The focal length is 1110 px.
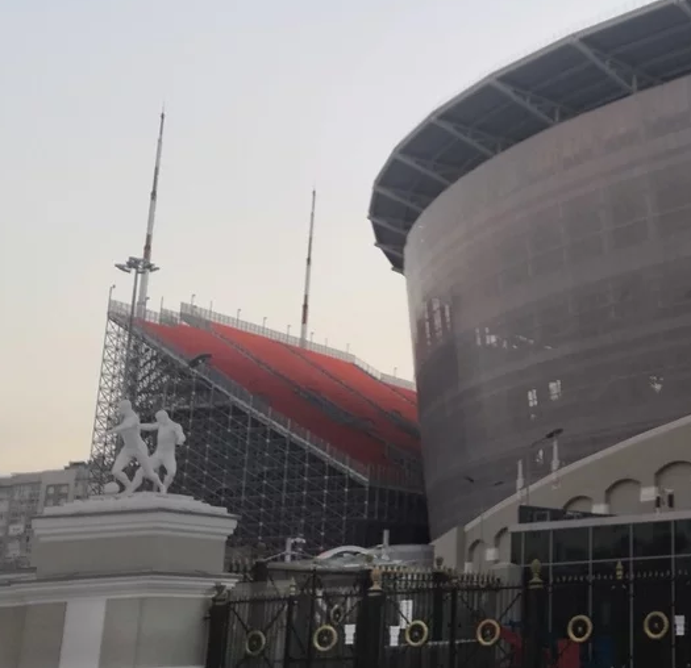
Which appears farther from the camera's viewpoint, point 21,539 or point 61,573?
point 21,539

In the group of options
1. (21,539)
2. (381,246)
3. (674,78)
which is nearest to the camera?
(674,78)

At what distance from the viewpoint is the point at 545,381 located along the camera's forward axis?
4915 cm

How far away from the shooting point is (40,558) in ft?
59.8

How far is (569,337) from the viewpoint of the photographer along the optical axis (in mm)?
48241

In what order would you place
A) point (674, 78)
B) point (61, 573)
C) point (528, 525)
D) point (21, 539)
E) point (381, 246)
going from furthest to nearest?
point (381, 246), point (21, 539), point (674, 78), point (528, 525), point (61, 573)

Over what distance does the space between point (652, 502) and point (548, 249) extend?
1376 centimetres

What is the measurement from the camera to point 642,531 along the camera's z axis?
35.8 meters

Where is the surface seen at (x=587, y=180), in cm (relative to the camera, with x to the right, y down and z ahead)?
(1054, -667, 4844)

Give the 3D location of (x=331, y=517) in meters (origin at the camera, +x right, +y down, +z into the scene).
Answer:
(-0.88, 11.10, 67.28)

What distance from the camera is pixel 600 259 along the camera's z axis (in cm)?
4724

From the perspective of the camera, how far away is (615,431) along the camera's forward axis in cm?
4582

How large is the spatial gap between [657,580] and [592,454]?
2868cm

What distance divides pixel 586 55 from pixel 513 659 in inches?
1223

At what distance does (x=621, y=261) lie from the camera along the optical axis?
46460 mm

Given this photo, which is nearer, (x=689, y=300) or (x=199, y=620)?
(x=199, y=620)

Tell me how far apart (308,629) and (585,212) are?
32666 mm

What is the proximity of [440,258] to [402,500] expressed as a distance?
19066 millimetres

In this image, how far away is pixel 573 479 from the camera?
4325 cm

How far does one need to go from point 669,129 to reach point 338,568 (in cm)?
2940

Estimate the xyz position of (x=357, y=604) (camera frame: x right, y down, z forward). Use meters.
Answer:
(0.20, 4.52, 18.61)

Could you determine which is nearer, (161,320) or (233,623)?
(233,623)

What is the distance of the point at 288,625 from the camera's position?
1804 cm
